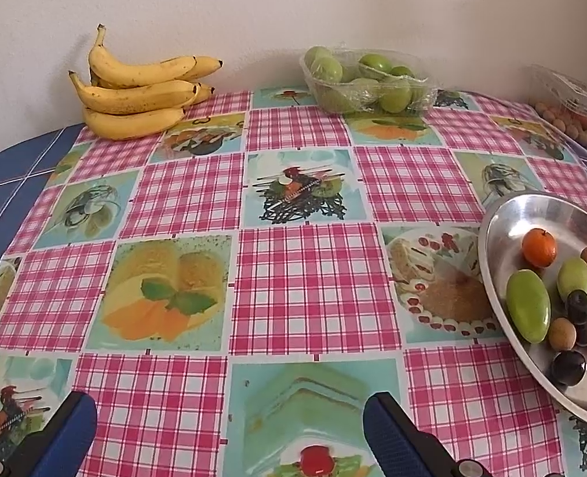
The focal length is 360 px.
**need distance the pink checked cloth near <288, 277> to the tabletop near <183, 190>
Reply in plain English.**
Roughly 16.5 cm in a straight line.

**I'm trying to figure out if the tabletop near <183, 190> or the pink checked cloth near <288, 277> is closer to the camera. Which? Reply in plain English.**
The pink checked cloth is closer.

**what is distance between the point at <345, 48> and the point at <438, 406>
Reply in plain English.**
Straight line: 49.3 cm.

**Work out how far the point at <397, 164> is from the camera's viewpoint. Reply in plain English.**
About 38.2 cm.

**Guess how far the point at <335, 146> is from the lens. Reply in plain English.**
40.6 cm or so.

